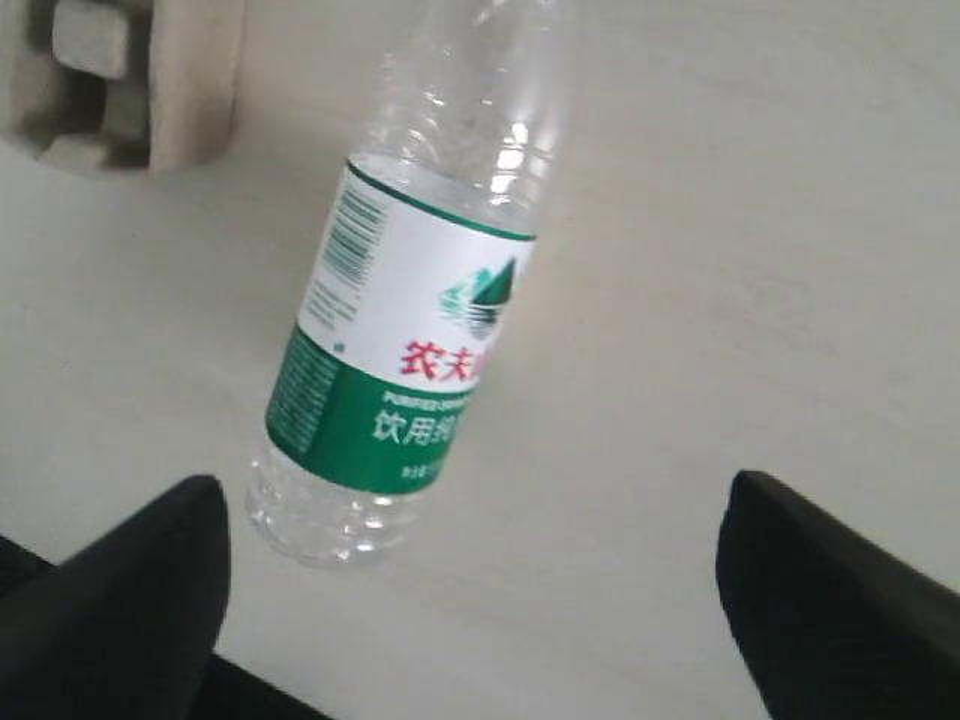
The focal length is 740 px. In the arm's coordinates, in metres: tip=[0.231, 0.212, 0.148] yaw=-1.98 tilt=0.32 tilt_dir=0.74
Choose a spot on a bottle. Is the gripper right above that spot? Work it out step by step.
Bottle: at (408, 321)
Where the gripper would land: (593, 331)
Gap right in the image ≈ -0.045 m
Gap up in the image ≈ 0.012 m
Image right, in the arm's axes = (cos(yaw), sin(yaw)) = (cos(-1.98), sin(-1.98)) = (-0.398, -0.917)
Image up, in the arm's axes = (-sin(yaw), cos(yaw)) = (0.917, -0.398)
Move = gap right * image right + gap up * image up = -0.045 * (-0.398, -0.917) + 0.012 * (0.917, -0.398) = (0.029, 0.036) m
Target = tip + move = (0.231, 0.212) + (0.029, 0.036) = (0.260, 0.248) m
Length of the move = sqrt(0.029^2 + 0.036^2) = 0.046 m
Lined up (within 0.02 m)? 0.046 >= 0.02, so no
